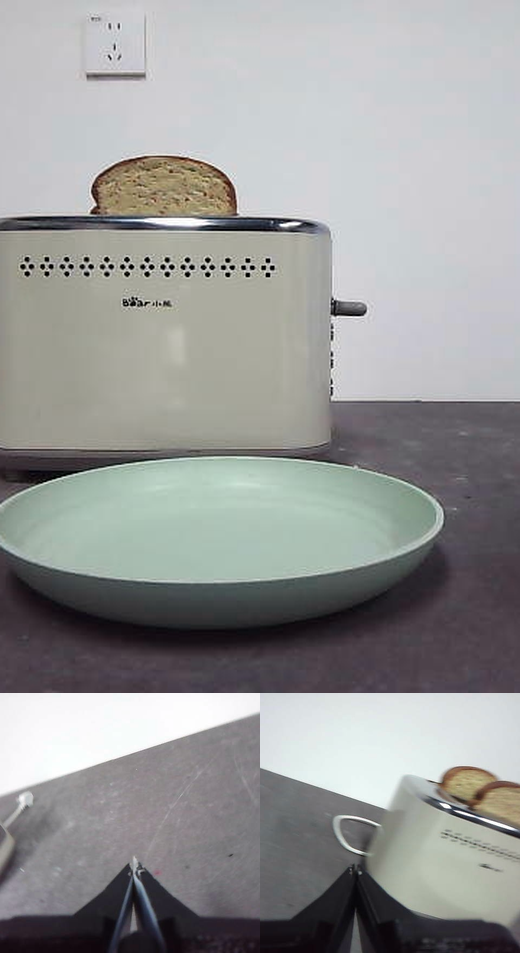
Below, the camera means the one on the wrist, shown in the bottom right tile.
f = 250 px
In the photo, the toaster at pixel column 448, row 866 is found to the right of the gripper.
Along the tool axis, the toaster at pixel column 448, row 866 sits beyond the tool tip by 175 mm.
